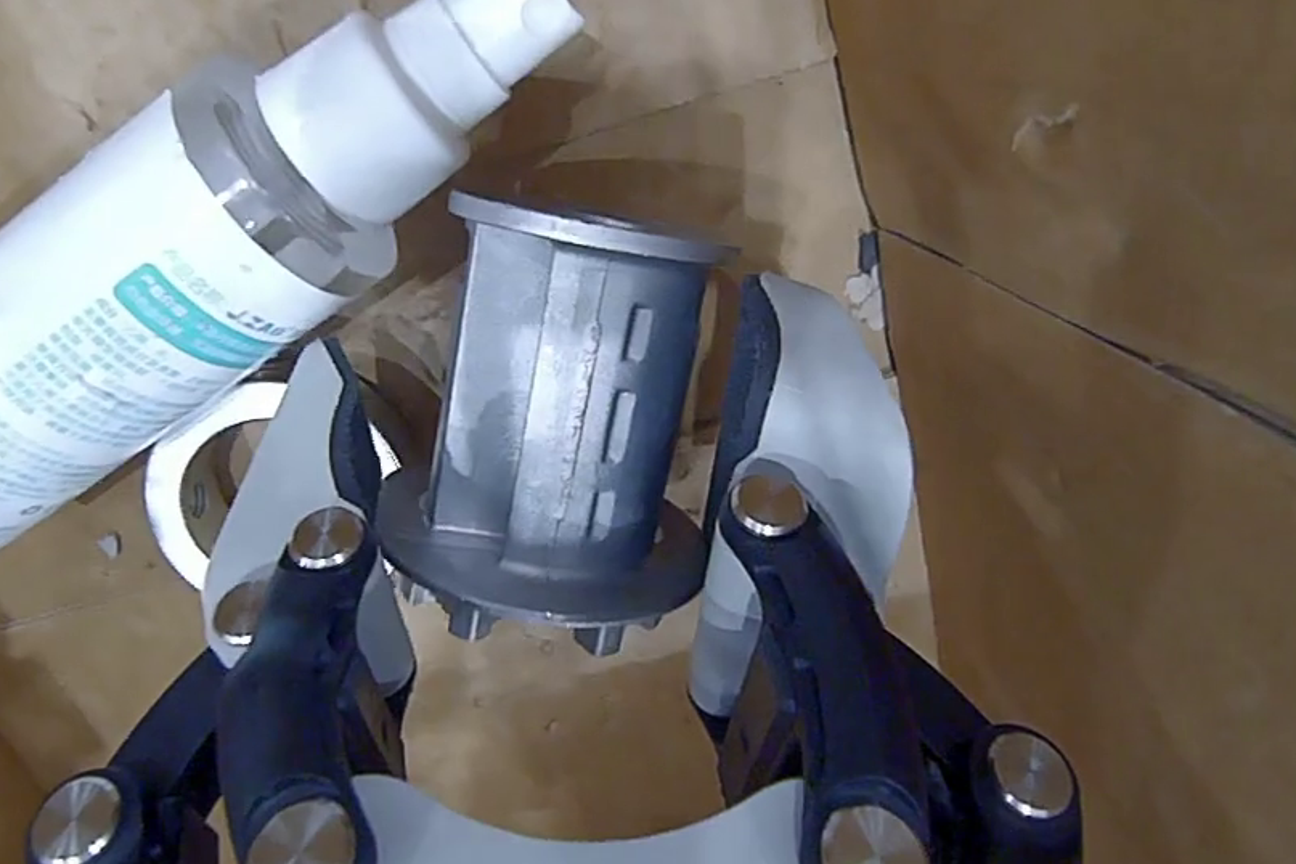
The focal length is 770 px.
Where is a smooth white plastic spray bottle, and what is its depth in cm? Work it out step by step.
Pixel: (101, 326)
Edge pixels: (114, 134), (276, 354)
Apparent size = √((276 − 114)² + (354 − 134)²) = 273 px
Physical size ≈ 3.6 cm
Depth = focal length × physical size ÷ apparent size = 770 × 3.6 ÷ 273 = 10.2 cm
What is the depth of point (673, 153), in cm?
13.4
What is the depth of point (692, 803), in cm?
19.4
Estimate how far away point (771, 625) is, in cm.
7.9
